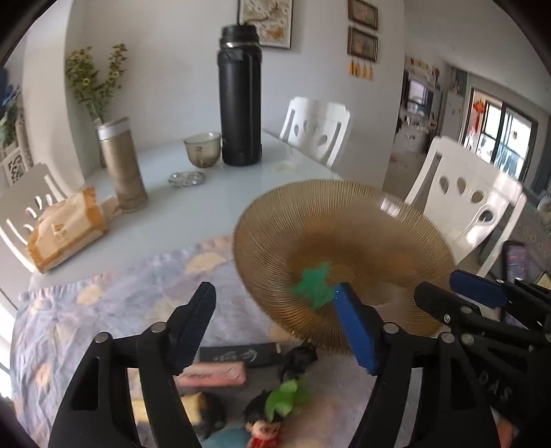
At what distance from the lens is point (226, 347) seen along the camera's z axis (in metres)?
0.18

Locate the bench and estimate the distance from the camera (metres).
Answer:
[207,214], 0.372 metres

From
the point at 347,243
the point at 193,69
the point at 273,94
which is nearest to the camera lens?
the point at 347,243

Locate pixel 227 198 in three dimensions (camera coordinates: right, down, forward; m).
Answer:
(-0.091, -0.063, 0.414)

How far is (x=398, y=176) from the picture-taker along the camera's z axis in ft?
8.54

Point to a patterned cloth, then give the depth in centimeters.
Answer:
[103, 303], 20.6 centimeters

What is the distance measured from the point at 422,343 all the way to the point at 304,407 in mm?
142

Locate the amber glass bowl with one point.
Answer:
[344, 207]

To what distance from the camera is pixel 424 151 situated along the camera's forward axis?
351.4 cm

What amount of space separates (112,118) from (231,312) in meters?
0.90

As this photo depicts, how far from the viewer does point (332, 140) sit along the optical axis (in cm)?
64.5

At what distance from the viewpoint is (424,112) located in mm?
2957

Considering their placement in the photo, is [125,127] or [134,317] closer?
[134,317]

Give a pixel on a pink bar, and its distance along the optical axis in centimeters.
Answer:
(215,374), 13.2 centimeters

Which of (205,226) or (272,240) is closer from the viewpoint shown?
(272,240)

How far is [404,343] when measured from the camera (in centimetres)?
6.1

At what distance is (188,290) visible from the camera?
24.1cm

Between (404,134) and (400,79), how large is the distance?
261.0 centimetres

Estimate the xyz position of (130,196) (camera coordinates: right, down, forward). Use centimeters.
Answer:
(-29.5, -6.9, 36.2)

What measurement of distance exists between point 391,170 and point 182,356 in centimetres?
339.7

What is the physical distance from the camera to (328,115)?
2.099ft

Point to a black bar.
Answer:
(238, 355)
